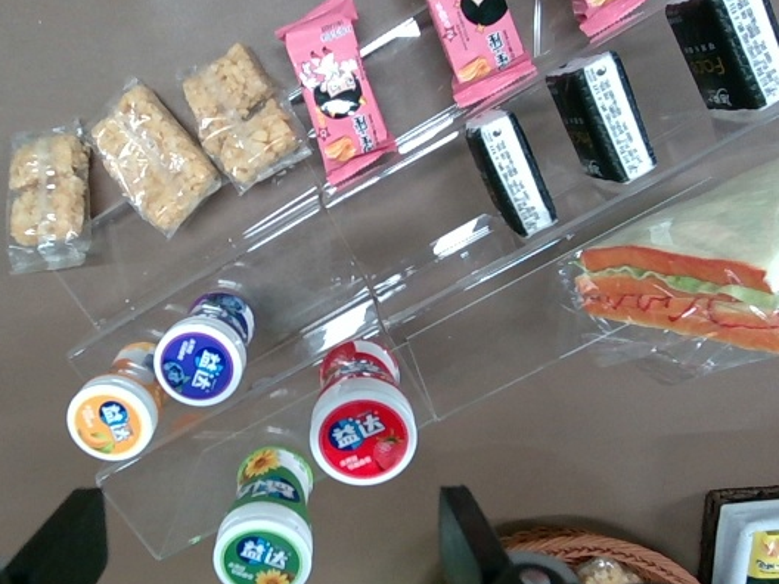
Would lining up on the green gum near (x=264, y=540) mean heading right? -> no
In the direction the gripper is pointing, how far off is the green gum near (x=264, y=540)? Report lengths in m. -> Around 0.141 metres to go.
